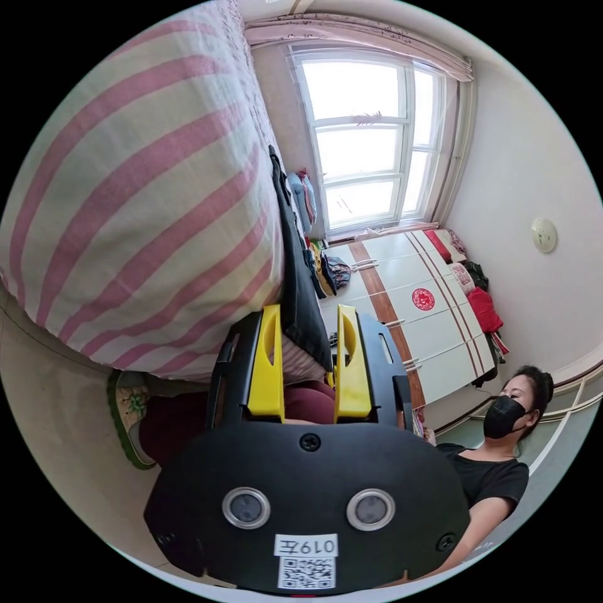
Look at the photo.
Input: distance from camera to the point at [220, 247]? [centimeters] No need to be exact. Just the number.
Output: 10
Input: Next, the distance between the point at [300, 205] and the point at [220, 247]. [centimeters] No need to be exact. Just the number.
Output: 185
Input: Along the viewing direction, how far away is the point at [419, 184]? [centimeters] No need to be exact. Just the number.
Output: 229
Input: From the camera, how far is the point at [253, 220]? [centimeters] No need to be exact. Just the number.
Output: 11
